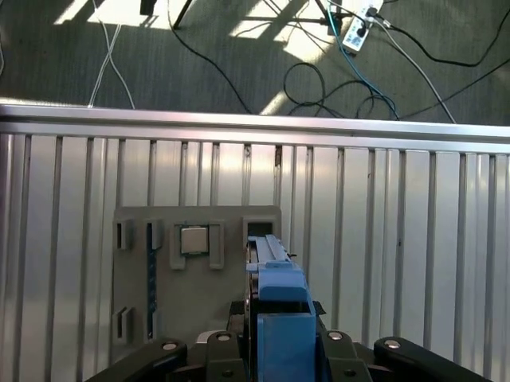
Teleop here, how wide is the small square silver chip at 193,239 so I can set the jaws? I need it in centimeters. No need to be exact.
That'd be about 3 centimeters.
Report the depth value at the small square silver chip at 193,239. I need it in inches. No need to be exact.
It's 15 inches away.
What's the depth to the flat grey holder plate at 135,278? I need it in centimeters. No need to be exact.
The depth is 39 centimeters.
